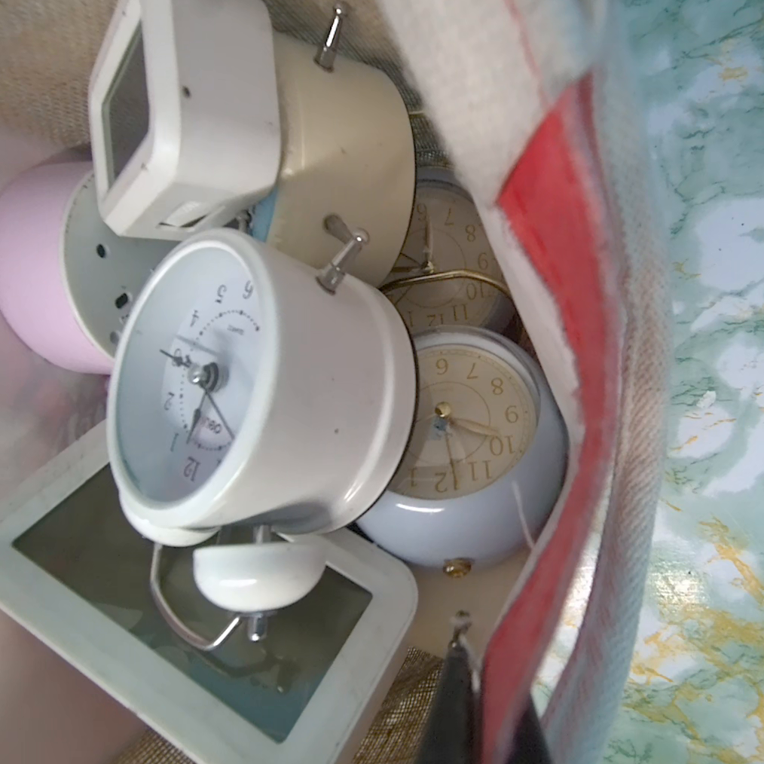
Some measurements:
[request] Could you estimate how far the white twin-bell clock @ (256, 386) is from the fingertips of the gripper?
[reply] 75 mm
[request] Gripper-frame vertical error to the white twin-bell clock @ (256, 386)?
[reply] up by 35 mm
